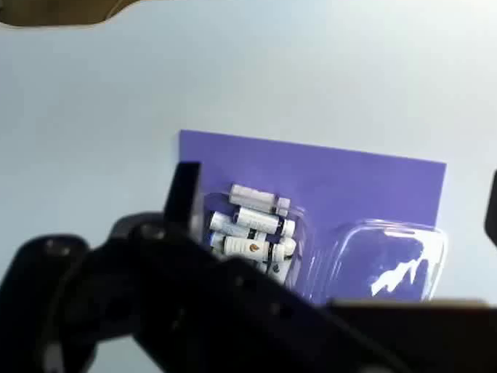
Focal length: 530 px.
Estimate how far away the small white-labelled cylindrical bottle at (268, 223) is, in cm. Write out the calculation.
Real size ~ 7.9 cm
Edge pixels: (234, 214), (294, 230)
Apparent size = sqrt((294 - 234)**2 + (230 - 214)**2) = 62 px
Depth = focal length * real size / apparent size = 530 * 7.9 / 62 = 67.5 cm
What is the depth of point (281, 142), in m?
0.653
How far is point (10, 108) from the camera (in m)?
0.706
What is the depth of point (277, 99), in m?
0.638
